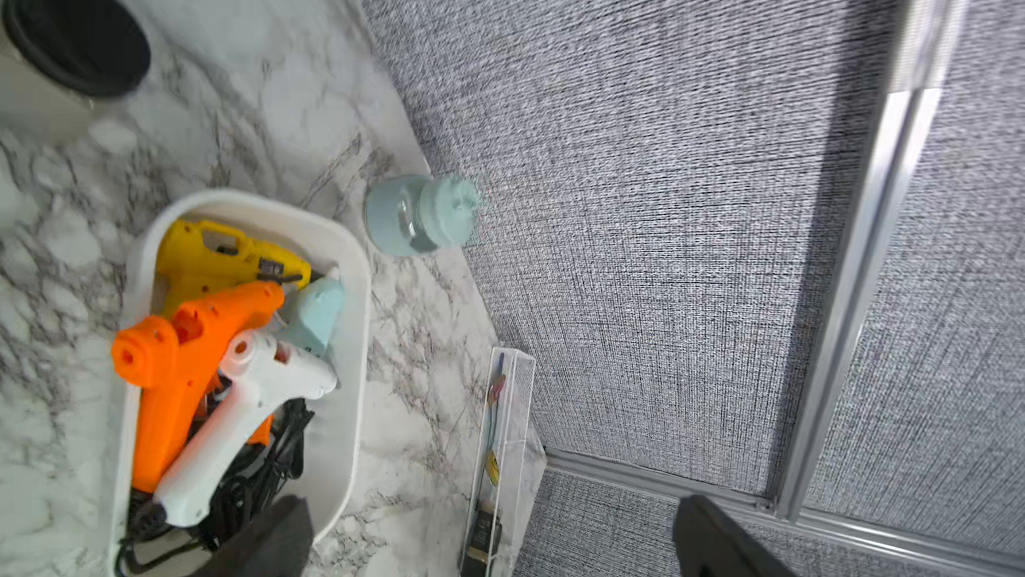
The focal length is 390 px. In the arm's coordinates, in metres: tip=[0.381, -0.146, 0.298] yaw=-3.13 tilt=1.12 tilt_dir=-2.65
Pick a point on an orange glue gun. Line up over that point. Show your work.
Orange glue gun: at (180, 362)
Where the gripper would land: (74, 376)
Error right in the image ≈ 0.018 m
Error up in the image ≈ 0.013 m
Image right, in the arm's axes = (cos(yaw), sin(yaw)) = (cos(-3.13), sin(-3.13)) = (-1.000, -0.012)
Image up, in the arm's axes = (-sin(yaw), cos(yaw)) = (0.012, -1.000)
Move = error right × image right + error up × image up = 0.018 × (-1.000, -0.012) + 0.013 × (0.012, -1.000) = (-0.018, -0.013) m
Goal = tip + move = (0.381, -0.146) + (-0.018, -0.013) = (0.363, -0.159) m
Distance to move = √((-0.018)² + (-0.013)²) = 0.022 m
Already lined up (within 0.02 m)? 0.022 ≥ 0.02, so no
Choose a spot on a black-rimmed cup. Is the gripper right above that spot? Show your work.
Black-rimmed cup: at (75, 32)
Where the gripper would land: (74, 376)
Error right in the image ≈ -0.021 m
Error up in the image ≈ 0.150 m
Image right, in the arm's axes = (cos(yaw), sin(yaw)) = (cos(-3.13), sin(-3.13)) = (-1.000, -0.012)
Image up, in the arm's axes = (-sin(yaw), cos(yaw)) = (0.012, -1.000)
Move = error right × image right + error up × image up = -0.021 × (-1.000, -0.012) + 0.150 × (0.012, -1.000) = (0.023, -0.150) m
Goal = tip + move = (0.381, -0.146) + (0.023, -0.150) = (0.404, -0.296) m
Distance to move = √(0.023² + (-0.150)²) = 0.152 m
Lined up (within 0.02 m)? 0.152 ≥ 0.02, so no
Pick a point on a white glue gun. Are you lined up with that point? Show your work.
White glue gun: at (256, 397)
Where the gripper would land: (74, 376)
Error right in the image ≈ 0.059 m
Error up in the image ≈ -0.015 m
Image right, in the arm's axes = (cos(yaw), sin(yaw)) = (cos(-3.13), sin(-3.13)) = (-1.000, -0.012)
Image up, in the arm's axes = (-sin(yaw), cos(yaw)) = (0.012, -1.000)
Move = error right × image right + error up × image up = 0.059 × (-1.000, -0.012) + (-0.015) × (0.012, -1.000) = (-0.059, 0.014) m
Goal = tip + move = (0.381, -0.146) + (-0.059, 0.014) = (0.322, -0.132) m
Distance to move = √((-0.059)² + 0.014²) = 0.061 m
Lined up (within 0.02 m)? 0.061 ≥ 0.02, so no
